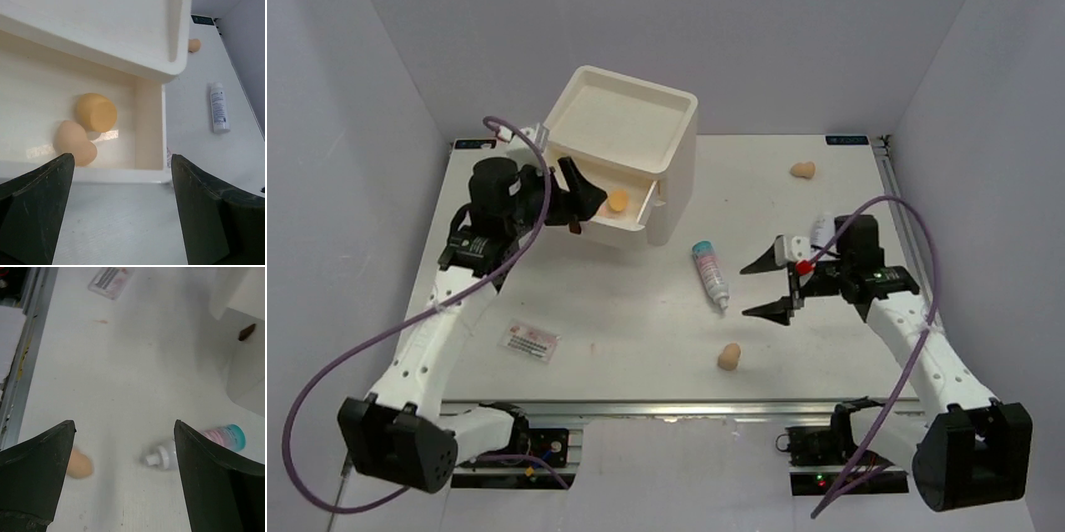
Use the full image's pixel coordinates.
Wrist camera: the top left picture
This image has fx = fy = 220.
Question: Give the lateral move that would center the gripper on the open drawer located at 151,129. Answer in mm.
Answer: For the open drawer located at 151,129: 32 mm to the right.

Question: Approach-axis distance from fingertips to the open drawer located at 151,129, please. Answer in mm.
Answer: About 91 mm.

